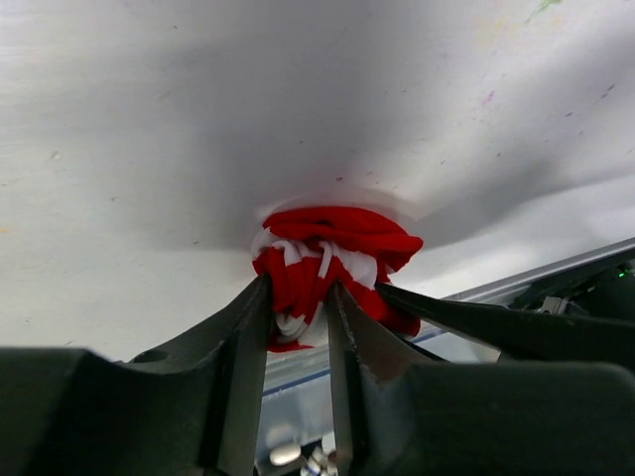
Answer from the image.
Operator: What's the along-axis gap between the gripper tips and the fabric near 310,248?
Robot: About 0.4 in.
